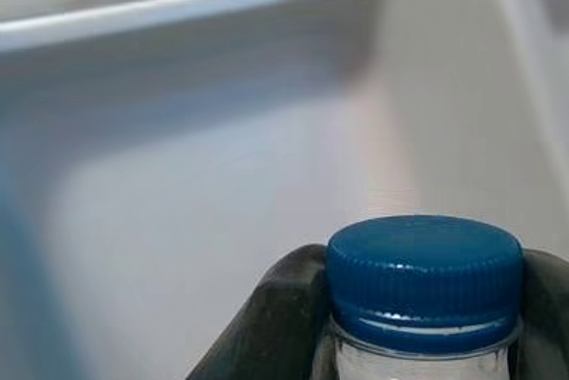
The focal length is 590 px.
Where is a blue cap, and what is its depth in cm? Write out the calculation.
Location: (426, 273)
Edges: (328, 285), (522, 285)
Span in pixels = 522 - 328 = 194 px
Real span ≈ 2.7 cm
Distance from the camera = focal length * real span / span in pixels = 590 * 2.7 / 194 = 8.2 cm
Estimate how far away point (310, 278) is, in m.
0.080
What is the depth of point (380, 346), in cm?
7.9
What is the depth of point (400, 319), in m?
0.077
